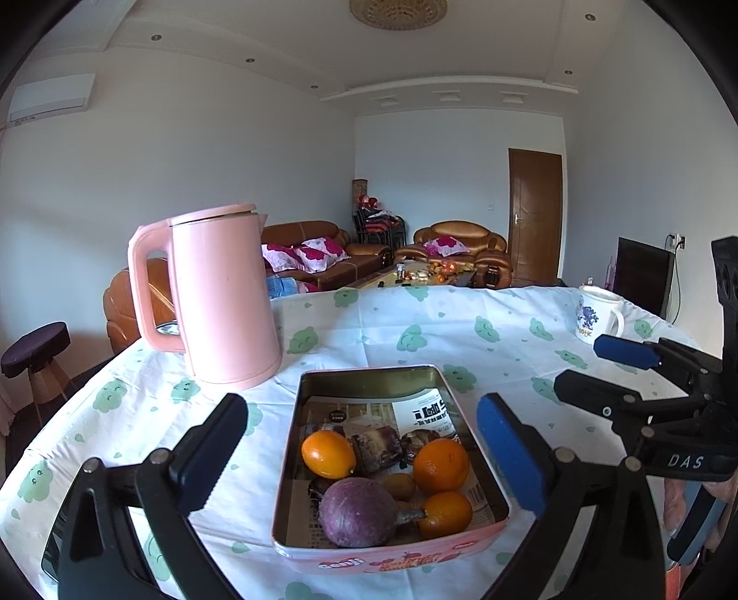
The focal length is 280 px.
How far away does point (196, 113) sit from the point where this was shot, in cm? 182.2 centimetres.
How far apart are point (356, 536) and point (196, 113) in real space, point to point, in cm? 309.6 centimetres.
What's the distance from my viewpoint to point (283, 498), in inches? 6.3 inches.
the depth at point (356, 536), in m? 0.118 metres.
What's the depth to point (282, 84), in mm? 2625 millimetres.
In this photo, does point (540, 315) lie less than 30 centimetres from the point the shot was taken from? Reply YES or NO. NO.
